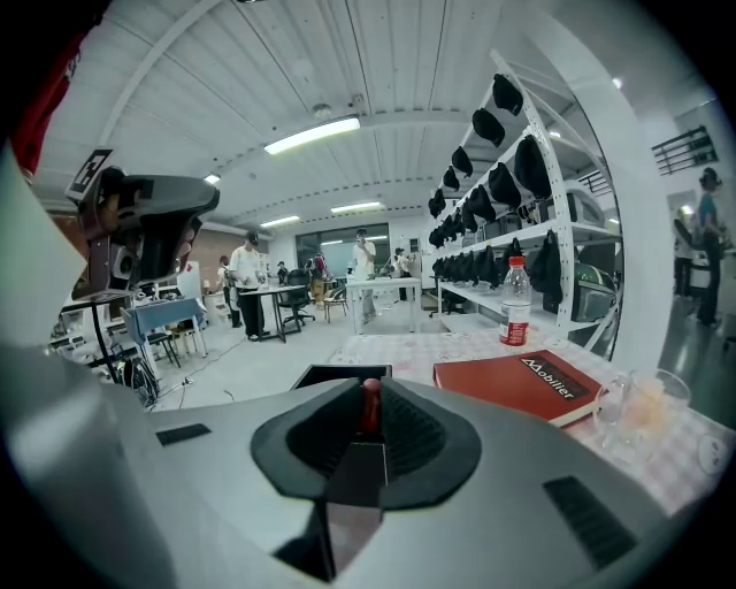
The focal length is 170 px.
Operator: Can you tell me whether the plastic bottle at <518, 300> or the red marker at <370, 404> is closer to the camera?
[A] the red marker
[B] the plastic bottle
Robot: A
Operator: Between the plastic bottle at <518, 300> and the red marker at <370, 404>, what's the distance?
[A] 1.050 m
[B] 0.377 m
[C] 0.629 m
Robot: B
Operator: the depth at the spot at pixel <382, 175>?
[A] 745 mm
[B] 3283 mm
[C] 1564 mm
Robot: B
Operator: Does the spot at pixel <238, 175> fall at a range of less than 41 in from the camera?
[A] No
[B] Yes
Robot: A
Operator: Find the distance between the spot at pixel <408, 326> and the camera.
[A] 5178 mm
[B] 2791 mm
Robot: B
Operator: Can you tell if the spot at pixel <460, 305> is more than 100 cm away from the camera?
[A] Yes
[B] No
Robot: A
